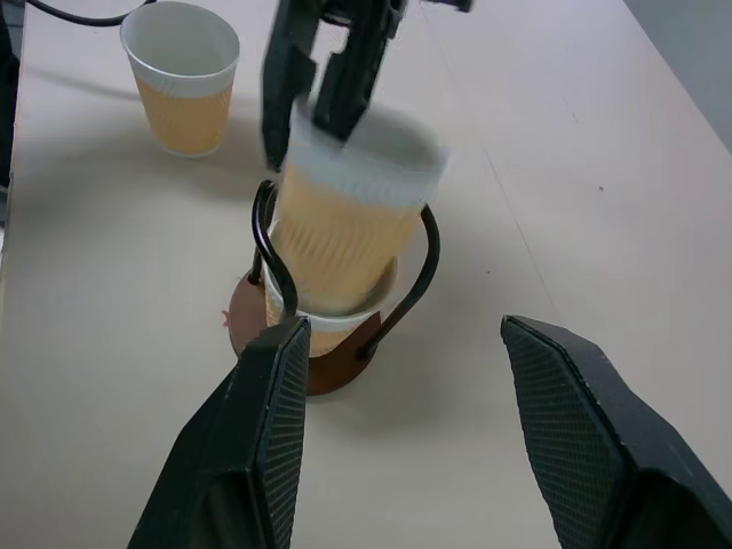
Give me the range from the camera to the surface at (x=327, y=203).
Somewhere near 17.9 cm.
What's the camera's distance to the holder at (x=332, y=373)?
30.0 cm, roughly.
Compare the depth of the surface at (x=64, y=85) and the surface at (x=501, y=152); which is closer to the camera?
That's the surface at (x=64, y=85).
